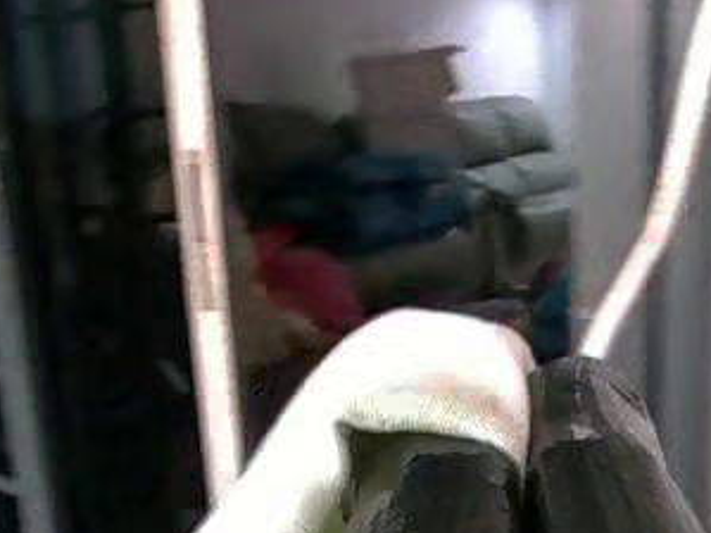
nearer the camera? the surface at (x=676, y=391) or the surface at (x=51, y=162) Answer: the surface at (x=676, y=391)
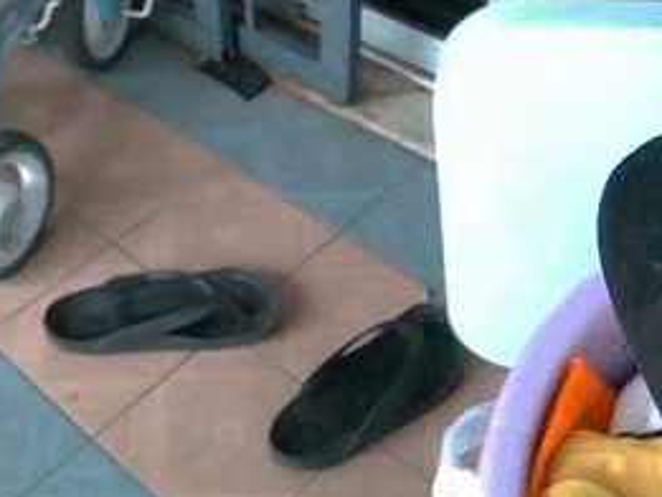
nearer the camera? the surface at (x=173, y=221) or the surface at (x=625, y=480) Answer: the surface at (x=625, y=480)
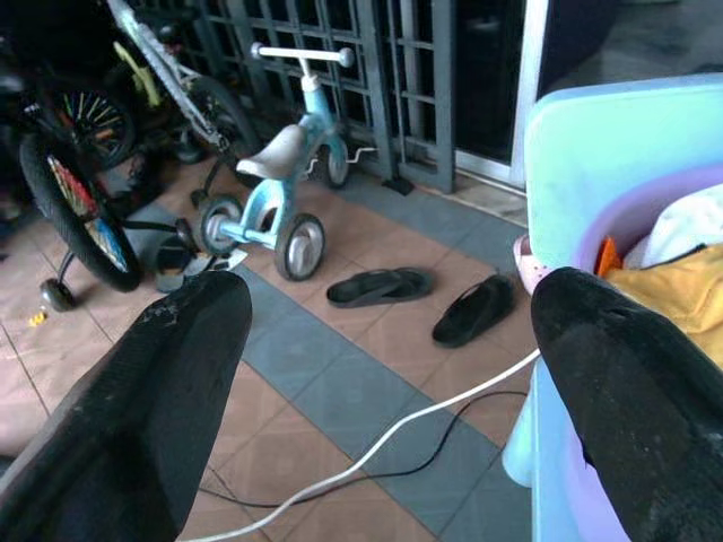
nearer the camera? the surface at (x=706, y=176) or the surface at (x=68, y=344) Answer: the surface at (x=706, y=176)
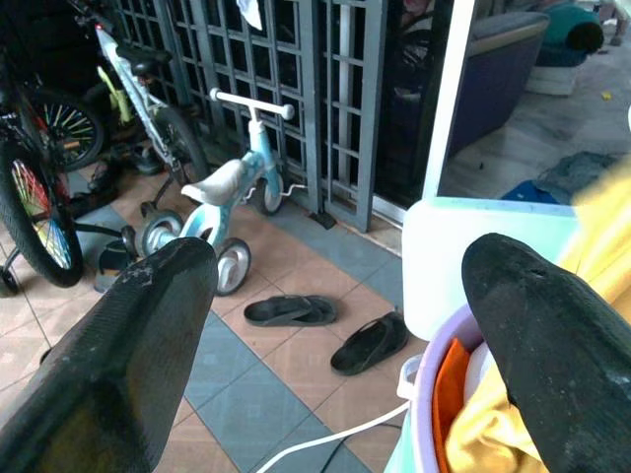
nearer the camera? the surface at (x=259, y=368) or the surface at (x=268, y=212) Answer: the surface at (x=259, y=368)
